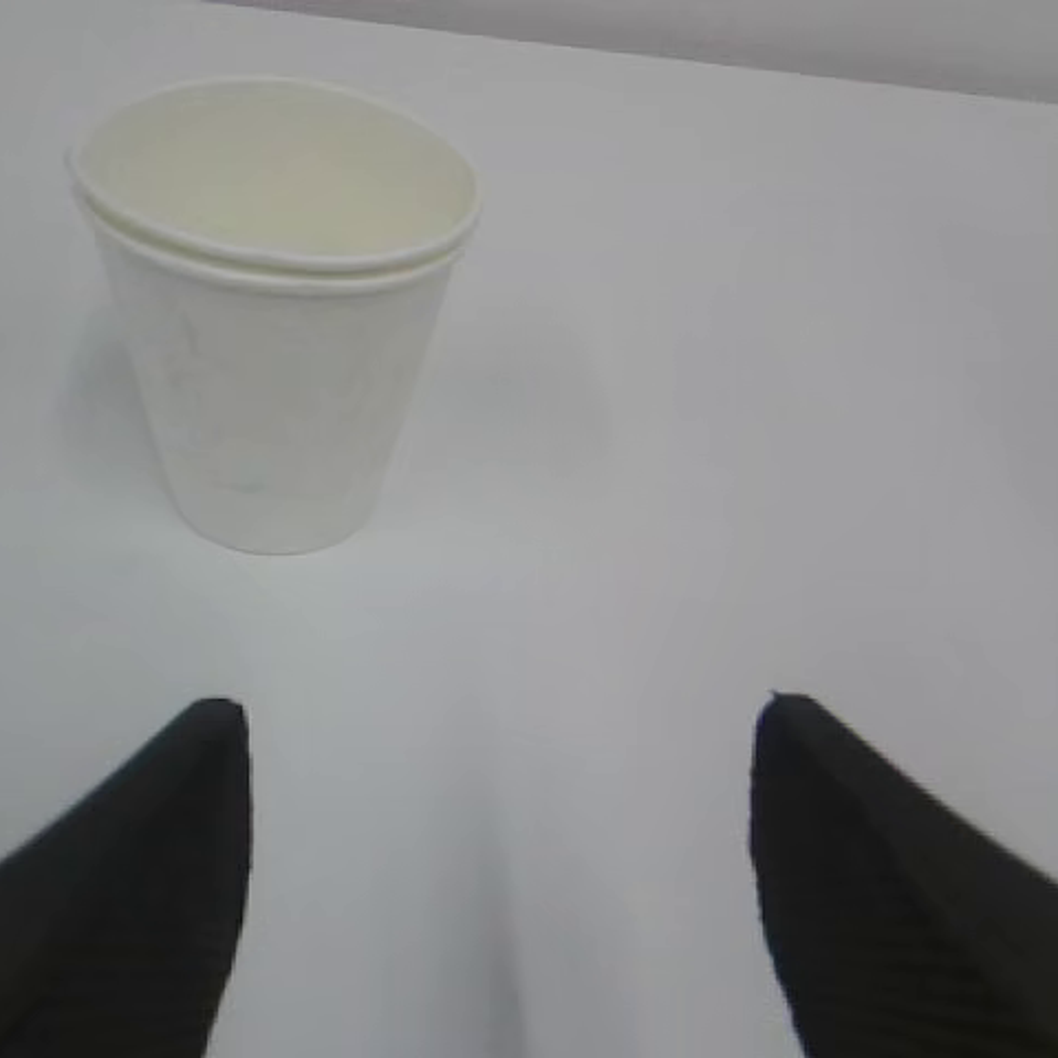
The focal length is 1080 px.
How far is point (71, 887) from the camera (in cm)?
8.1
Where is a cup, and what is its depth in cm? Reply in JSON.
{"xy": [285, 221], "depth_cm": 25.0}
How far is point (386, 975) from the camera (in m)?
0.192
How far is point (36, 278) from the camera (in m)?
0.315
